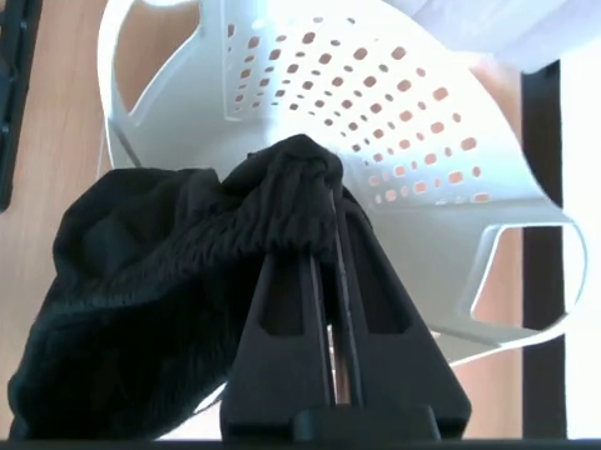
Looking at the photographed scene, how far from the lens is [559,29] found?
2.420 ft

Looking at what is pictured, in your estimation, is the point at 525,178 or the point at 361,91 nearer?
the point at 525,178

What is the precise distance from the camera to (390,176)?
0.61 metres

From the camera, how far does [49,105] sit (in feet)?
1.93

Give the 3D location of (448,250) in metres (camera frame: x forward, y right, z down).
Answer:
(0.495, 0.179, 0.031)

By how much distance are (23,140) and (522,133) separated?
0.92 m

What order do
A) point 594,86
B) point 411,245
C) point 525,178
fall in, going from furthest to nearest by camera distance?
point 594,86, point 411,245, point 525,178

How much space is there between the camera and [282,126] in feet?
2.04

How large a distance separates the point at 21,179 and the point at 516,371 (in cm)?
92.7

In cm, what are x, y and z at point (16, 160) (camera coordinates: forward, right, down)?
(56.8, -41.2, -9.4)

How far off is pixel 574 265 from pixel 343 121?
502 millimetres

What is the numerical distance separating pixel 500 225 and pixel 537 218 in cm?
4.0

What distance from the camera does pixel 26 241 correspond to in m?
0.56

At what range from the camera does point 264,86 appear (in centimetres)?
53.1

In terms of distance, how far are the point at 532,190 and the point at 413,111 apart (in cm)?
17.4

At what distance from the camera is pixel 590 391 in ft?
2.26

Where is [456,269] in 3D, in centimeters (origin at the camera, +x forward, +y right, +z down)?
(47.0, 17.9, 5.1)

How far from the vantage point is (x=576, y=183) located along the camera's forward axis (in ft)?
2.50

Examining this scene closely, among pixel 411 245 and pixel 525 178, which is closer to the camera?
pixel 525 178

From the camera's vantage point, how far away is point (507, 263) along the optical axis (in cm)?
82.5

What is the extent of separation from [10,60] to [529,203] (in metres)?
0.69

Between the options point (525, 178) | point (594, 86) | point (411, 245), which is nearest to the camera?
point (525, 178)
